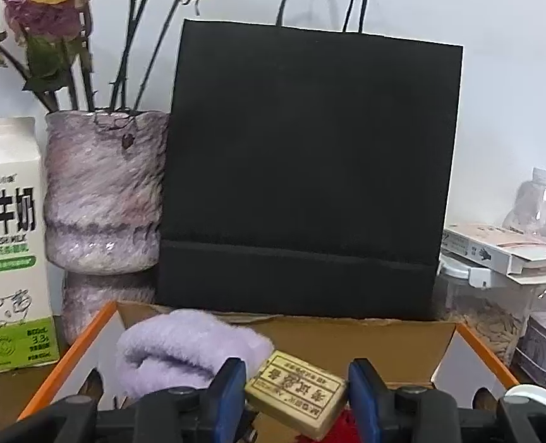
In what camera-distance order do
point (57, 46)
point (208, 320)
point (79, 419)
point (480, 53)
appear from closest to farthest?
point (79, 419), point (208, 320), point (57, 46), point (480, 53)

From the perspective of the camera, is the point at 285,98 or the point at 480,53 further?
the point at 480,53

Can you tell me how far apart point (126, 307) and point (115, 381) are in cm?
7.0

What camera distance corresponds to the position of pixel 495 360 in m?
0.33

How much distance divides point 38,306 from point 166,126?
20.2 centimetres

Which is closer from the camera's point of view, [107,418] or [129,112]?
[107,418]

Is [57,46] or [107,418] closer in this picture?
[107,418]

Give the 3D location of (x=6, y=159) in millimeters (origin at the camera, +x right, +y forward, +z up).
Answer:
(-230, 359, 57)

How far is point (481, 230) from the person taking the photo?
0.47m

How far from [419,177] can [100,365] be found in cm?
30.5

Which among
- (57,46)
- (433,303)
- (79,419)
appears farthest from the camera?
(433,303)

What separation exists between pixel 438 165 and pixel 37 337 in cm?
39.6

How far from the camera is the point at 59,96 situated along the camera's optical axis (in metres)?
0.44

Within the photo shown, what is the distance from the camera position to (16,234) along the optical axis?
0.37 metres

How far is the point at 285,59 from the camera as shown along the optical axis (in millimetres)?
390

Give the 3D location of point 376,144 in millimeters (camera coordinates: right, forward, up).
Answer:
(88, 392, 67)

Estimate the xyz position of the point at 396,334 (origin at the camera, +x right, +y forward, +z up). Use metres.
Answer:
(0.112, 0.411, -0.103)

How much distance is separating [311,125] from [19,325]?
0.32 m

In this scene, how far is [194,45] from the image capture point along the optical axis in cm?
38.9

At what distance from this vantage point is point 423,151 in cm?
38.6

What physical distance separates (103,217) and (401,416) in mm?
346

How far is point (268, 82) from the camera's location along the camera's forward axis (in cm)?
39.3

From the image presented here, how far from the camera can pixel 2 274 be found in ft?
1.21
